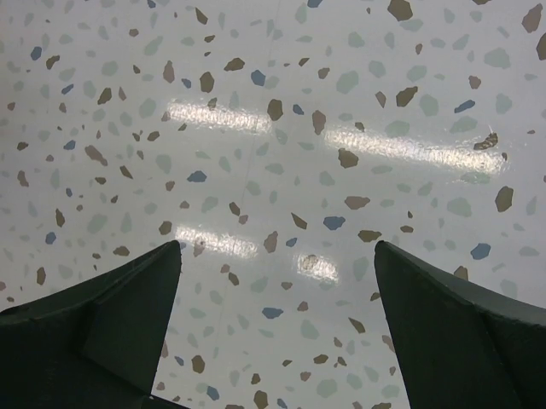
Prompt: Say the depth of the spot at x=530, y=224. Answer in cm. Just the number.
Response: 26.2

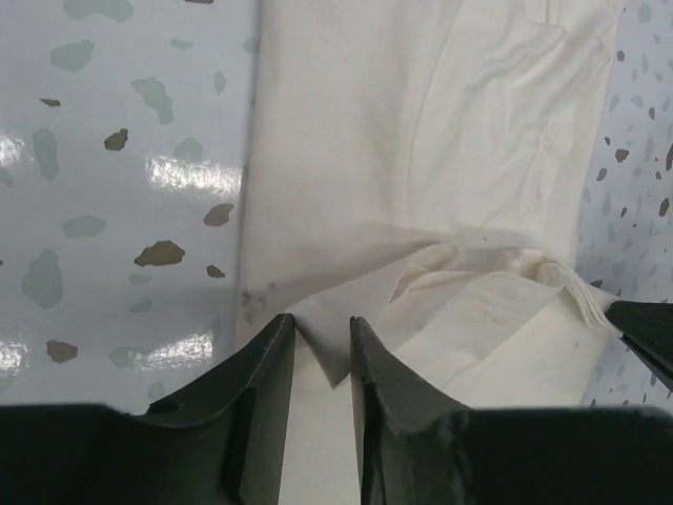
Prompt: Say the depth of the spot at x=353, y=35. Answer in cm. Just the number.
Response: 19.8

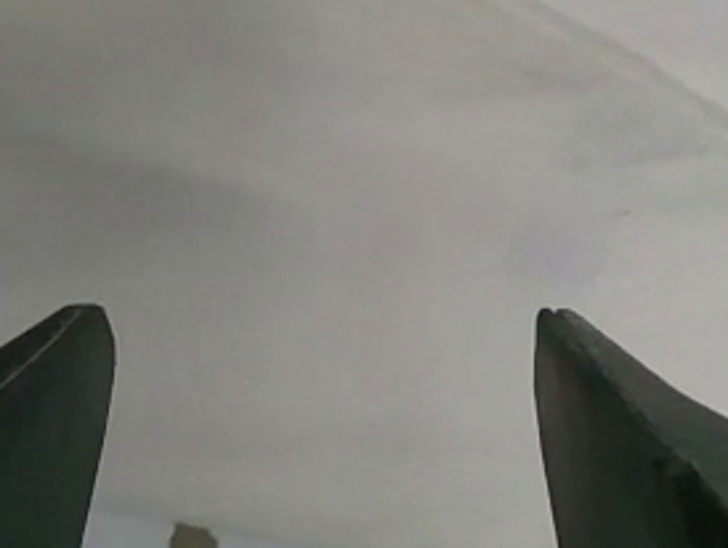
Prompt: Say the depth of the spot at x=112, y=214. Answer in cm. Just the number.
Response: 19.5

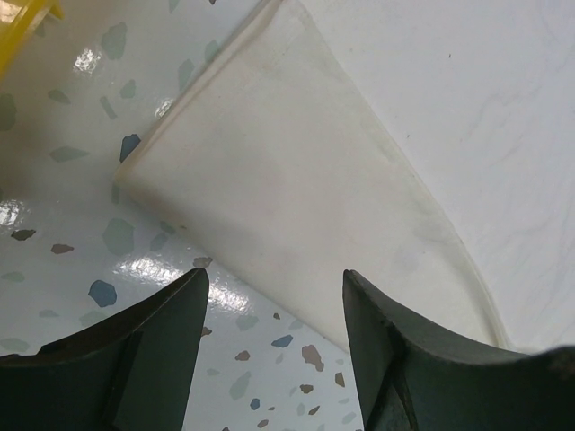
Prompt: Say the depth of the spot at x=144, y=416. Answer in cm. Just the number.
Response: 8.4

